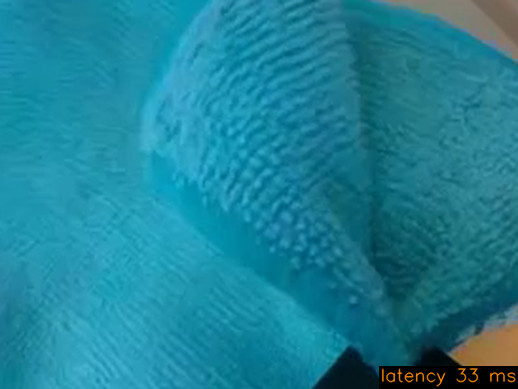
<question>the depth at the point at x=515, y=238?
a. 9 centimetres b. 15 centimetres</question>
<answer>a</answer>
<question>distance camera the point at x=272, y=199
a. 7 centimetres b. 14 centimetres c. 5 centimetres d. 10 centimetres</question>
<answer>d</answer>
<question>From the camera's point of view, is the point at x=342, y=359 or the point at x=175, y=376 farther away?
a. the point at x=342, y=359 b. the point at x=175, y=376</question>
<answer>b</answer>
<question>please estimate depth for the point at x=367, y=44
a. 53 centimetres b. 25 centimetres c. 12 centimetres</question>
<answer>c</answer>
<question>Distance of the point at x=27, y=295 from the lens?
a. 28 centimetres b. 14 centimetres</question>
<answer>b</answer>
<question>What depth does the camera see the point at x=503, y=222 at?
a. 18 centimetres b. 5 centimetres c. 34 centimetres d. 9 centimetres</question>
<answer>d</answer>
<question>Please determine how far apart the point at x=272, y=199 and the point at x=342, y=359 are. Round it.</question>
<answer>3 centimetres</answer>
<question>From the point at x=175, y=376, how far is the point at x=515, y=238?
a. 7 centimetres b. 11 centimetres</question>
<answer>a</answer>
